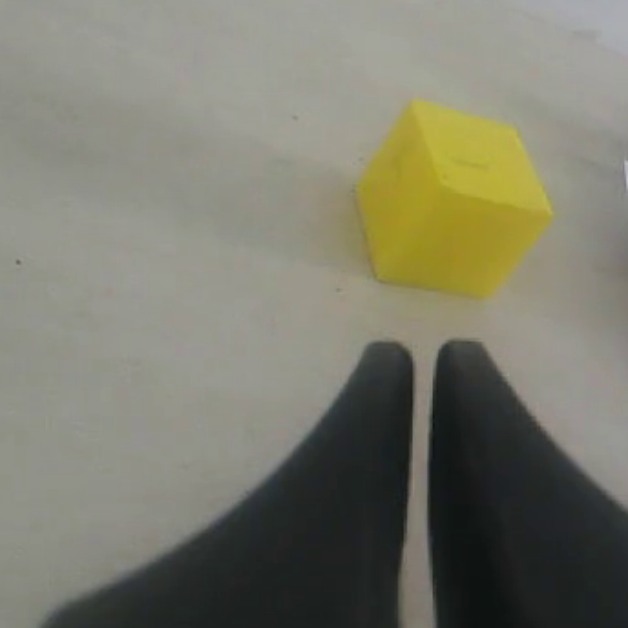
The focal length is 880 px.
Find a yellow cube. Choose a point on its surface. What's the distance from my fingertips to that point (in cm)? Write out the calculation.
Where the fingertips would meet: pixel (423, 407), depth ≈ 12.1 cm
Yellow cube: pixel (451, 203), depth ≈ 36.7 cm
Forward = object depth - fingertip depth = 36.7 - 12.1 = 24.6 cm
Right of the fingertips ≈ 1.1 cm
Down from the fingertips ≈ -2.8 cm
Total distance = √(forward² + right² + down²) = √(24.6² + 1.1² + (-2.8)²) = 24.8 cm
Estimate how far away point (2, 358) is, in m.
0.284
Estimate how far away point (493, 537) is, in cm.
7.0
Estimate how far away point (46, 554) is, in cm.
24.9
